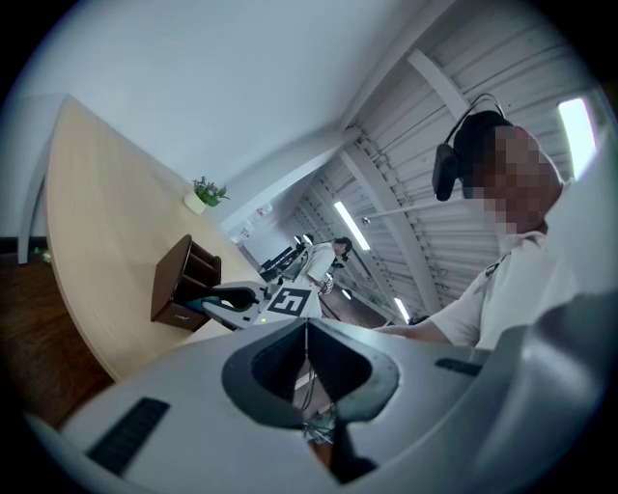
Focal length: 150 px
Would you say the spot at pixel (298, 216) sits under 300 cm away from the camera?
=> No
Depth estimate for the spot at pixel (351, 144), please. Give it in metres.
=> The z-distance from the camera to the spot at pixel (351, 144) is 1.934 m.
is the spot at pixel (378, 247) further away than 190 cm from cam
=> Yes
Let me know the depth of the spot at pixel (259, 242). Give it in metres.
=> The camera is separated from the spot at pixel (259, 242) by 4.612 m.
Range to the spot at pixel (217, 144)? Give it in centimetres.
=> In camera coordinates, the spot at pixel (217, 144) has a depth of 77.3 cm.
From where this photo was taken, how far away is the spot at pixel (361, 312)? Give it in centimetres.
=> In this image, the depth of the spot at pixel (361, 312) is roughly 464.1 cm.
